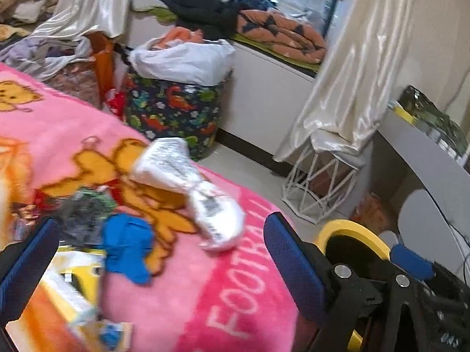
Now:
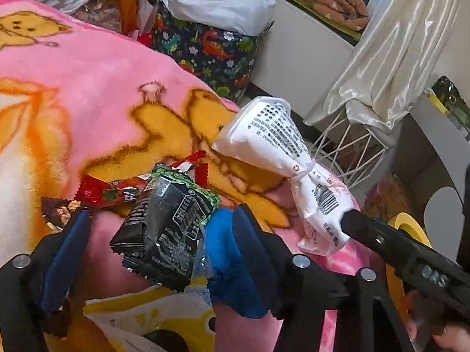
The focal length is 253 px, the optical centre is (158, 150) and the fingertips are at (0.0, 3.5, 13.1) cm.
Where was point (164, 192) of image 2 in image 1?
[77, 197]
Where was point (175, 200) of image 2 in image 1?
[82, 201]
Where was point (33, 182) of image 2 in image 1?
[8, 195]
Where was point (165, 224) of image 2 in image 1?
[73, 213]
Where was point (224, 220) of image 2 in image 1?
[122, 219]
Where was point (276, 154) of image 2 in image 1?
[168, 177]
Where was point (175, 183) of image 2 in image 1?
[87, 193]
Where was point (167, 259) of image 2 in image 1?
[72, 231]
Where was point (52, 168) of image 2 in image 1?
[19, 187]
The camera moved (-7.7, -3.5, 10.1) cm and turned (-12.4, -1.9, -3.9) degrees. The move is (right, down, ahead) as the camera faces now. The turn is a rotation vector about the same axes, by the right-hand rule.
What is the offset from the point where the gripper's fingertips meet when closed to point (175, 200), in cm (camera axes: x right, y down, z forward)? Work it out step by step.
Match in image 1: (82, 201)
Lens distortion: too large to triangulate
Estimated depth ≈ 14.2 cm
Right of the camera = (x - centre x) · depth / focal length = (175 - 158) · 14.2 / 253 = 1.0 cm
Down from the camera = (y - centre y) · depth / focal length = (200 - 150) · 14.2 / 253 = 2.8 cm
From the fingertips = (right, down, depth) - fingertips = (1.0, 2.8, 14.2) - (0.0, 3.5, 13.1) = (1.0, -0.7, 1.1) cm
If I closed now, would that point be between the fingertips? maybe
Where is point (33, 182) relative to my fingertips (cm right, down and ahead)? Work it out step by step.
Match in image 1: (8, 195)
Lens distortion: too large to triangulate
Estimated depth ≈ 14.0 cm
Right of the camera ≈ -7.6 cm
Down from the camera ≈ 2.0 cm
From the fingertips = (right, down, depth) - fingertips = (-7.6, 2.0, 14.0) - (0.0, 3.5, 13.1) = (-7.6, -1.5, 0.9) cm
If I closed now, would that point be between the fingertips? no
